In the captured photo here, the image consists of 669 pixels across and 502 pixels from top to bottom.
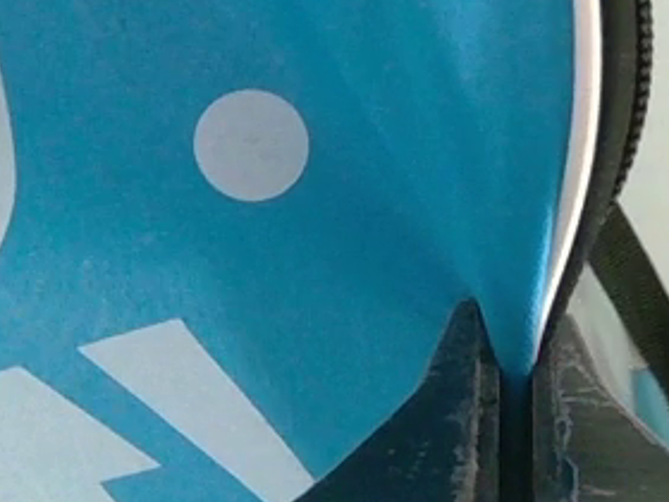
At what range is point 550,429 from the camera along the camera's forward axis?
0.098 metres

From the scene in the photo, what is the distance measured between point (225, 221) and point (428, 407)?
0.160 metres

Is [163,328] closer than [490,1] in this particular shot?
No

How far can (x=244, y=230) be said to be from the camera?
260 millimetres

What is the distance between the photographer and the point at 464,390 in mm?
108

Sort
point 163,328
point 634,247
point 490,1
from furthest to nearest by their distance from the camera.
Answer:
point 634,247, point 163,328, point 490,1

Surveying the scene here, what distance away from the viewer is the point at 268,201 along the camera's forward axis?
0.261 metres

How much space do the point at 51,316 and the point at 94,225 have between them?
0.023 meters

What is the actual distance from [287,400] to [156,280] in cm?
4.4

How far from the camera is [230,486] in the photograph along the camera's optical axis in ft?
0.870

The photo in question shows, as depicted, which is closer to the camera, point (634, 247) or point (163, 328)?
point (163, 328)

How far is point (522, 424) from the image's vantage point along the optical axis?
9.8 centimetres

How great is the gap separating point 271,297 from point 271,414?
0.097ft

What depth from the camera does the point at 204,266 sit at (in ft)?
0.852

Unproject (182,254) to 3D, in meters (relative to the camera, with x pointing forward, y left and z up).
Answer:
(0.258, 0.035, -0.001)

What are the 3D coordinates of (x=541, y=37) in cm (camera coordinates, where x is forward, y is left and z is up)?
(10.7, -2.2, 2.3)

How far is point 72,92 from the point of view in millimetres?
249

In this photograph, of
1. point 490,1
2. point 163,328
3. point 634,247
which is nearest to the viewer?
point 490,1

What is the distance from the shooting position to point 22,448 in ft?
0.823

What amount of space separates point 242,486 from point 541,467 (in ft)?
0.612

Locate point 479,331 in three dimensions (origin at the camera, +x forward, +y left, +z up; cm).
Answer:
(12.7, -1.8, -1.0)

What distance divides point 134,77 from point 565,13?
16.3 centimetres
